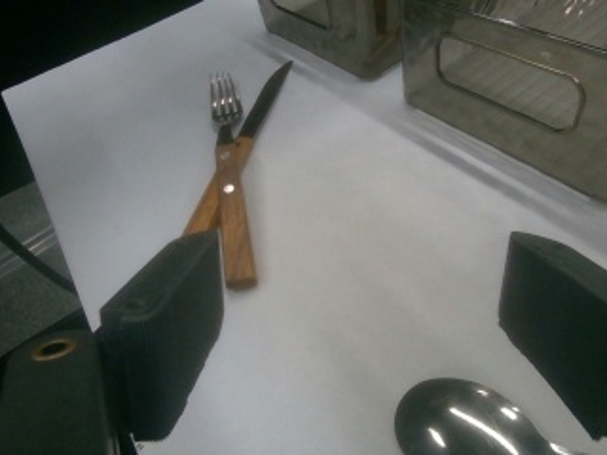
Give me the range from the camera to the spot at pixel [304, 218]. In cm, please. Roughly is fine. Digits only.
24

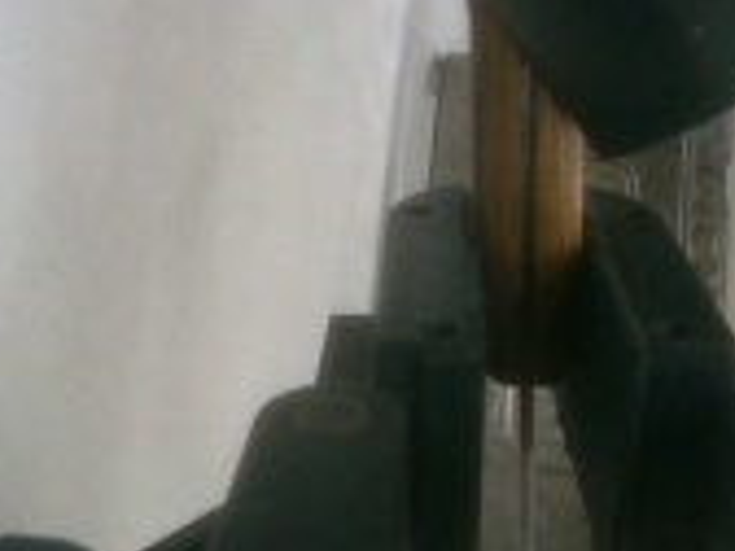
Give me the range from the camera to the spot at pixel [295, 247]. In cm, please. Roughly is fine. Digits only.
21

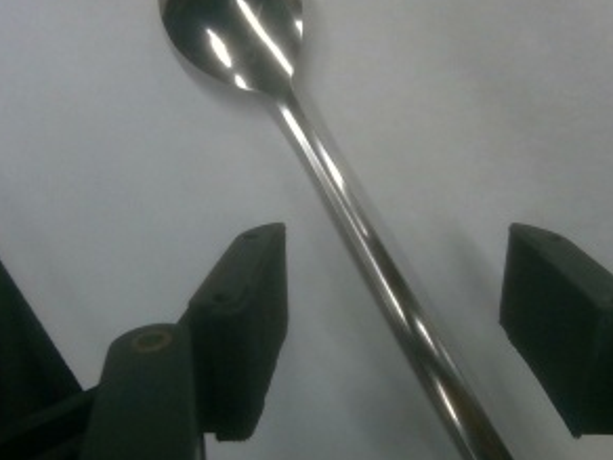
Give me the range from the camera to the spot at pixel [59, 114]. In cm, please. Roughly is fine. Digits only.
14

